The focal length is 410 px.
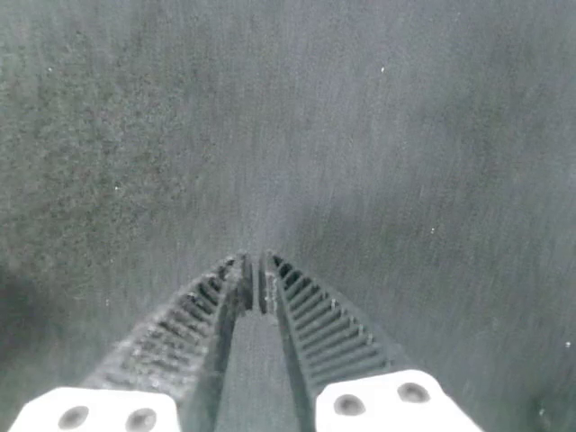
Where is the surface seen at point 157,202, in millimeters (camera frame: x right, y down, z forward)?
(-54, -3, 176)

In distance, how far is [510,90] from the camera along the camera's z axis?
0.603 ft

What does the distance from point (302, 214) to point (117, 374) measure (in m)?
0.108

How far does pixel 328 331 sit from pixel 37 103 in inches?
6.34

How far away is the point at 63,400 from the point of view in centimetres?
7.4

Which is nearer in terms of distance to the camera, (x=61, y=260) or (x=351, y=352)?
(x=351, y=352)

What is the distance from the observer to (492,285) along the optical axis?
0.176 meters

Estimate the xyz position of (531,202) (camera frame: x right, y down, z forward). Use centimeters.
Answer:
(10.9, -0.3, 18.0)

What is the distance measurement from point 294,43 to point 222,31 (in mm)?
33

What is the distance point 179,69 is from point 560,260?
186mm

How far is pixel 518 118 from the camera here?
0.600 feet

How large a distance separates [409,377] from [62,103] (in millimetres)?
174

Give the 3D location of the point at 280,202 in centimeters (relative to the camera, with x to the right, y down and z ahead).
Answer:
(-0.1, -0.3, 17.8)

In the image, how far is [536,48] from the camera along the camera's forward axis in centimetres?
18.7

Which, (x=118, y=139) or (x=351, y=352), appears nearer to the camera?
(x=351, y=352)

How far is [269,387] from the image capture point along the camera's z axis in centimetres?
17.0

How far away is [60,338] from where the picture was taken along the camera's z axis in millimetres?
169

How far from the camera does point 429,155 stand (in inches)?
7.24

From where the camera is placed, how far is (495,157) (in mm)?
181

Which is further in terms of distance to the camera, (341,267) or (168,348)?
(341,267)

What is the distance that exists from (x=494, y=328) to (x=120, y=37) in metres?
0.205
